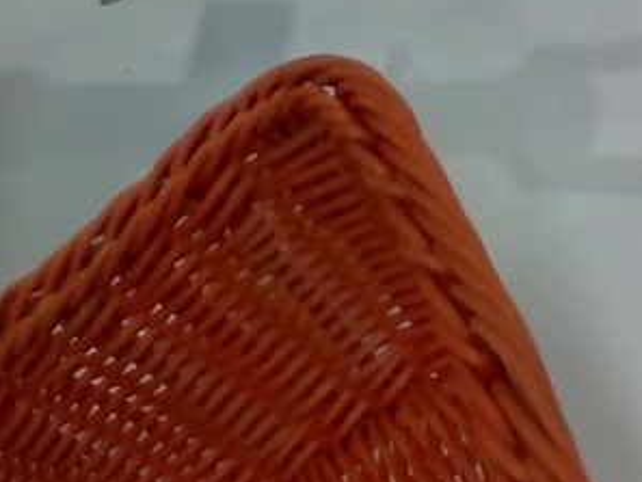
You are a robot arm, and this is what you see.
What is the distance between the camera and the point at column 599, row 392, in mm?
419 mm.
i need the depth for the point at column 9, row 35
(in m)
0.611 m.
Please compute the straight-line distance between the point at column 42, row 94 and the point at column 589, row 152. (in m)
0.239 m.
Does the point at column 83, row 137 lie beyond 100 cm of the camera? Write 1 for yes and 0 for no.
0
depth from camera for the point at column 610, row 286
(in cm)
45.3 cm.
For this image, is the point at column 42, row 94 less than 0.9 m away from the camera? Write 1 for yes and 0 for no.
1
